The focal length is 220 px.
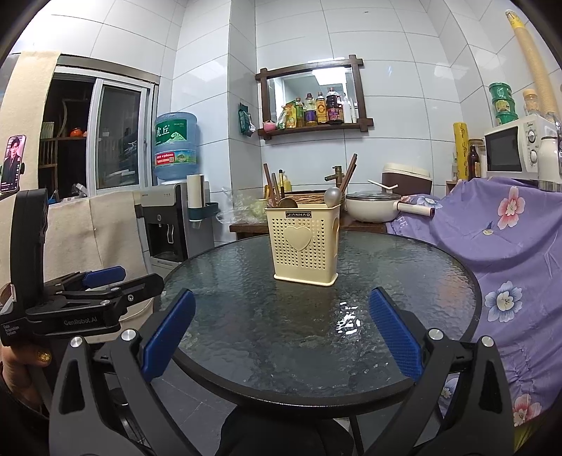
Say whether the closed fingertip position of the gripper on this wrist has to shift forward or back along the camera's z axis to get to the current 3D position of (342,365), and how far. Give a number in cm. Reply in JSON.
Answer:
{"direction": "forward", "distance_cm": 7.9}

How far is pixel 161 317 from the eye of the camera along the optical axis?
8.4 centimetres

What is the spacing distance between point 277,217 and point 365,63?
1.420m

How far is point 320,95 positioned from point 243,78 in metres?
0.529

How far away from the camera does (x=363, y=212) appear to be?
93.1 cm

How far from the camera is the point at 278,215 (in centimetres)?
42.8

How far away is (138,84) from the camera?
0.931m

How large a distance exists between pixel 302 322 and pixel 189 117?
118.2 cm

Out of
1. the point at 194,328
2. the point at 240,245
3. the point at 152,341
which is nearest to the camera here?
the point at 152,341

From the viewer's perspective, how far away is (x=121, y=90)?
33.84 inches

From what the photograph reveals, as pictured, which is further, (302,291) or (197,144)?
(197,144)

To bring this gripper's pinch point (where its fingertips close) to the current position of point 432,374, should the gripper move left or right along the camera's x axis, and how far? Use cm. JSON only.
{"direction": "right", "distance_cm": 5.1}

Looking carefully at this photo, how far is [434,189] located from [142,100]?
1.987 m

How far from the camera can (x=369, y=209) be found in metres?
0.905

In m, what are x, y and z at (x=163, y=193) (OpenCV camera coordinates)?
(-0.603, -0.173, 0.986)

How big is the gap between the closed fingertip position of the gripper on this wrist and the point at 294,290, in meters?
0.296

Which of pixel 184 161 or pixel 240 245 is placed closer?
pixel 240 245

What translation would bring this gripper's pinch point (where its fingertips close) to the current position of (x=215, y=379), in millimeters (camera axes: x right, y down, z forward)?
(-75, 136, 63)

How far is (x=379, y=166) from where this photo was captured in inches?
49.01

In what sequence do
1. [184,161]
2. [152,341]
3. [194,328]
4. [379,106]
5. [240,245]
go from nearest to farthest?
[152,341]
[194,328]
[240,245]
[184,161]
[379,106]

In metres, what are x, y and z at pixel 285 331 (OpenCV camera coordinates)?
(0.006, 0.151, 0.286)

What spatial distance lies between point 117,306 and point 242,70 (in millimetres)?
1562

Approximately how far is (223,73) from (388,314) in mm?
1420

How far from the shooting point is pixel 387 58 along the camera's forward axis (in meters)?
1.019

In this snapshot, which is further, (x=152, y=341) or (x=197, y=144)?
(x=197, y=144)

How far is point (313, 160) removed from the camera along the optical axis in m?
1.387

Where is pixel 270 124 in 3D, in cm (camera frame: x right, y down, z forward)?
(-7.1, -68.0, 132.7)
